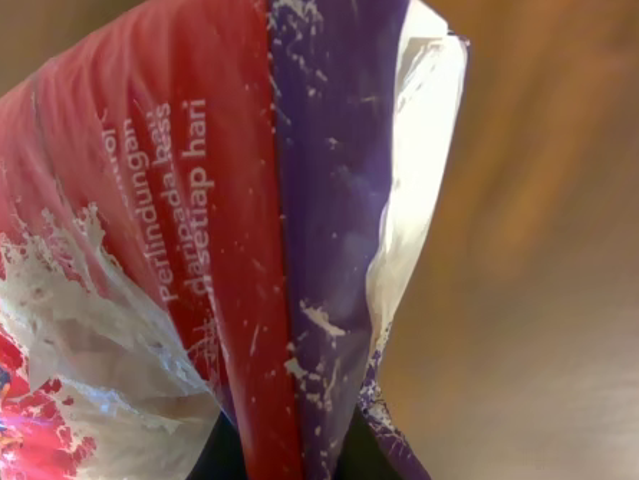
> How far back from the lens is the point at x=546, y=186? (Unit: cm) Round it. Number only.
19
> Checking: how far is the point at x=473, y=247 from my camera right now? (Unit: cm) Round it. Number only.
20
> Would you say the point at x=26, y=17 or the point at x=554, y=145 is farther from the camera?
point at x=26, y=17
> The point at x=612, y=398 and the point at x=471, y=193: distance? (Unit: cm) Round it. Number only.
9
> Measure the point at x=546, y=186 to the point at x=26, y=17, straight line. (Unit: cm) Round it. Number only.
28
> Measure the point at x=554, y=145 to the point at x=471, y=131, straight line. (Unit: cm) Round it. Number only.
3
